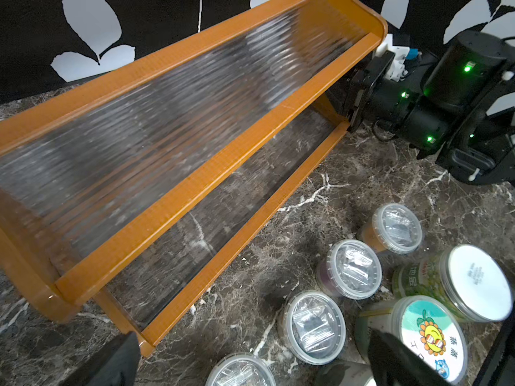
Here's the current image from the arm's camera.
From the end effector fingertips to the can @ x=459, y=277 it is thirty-one centimetres.
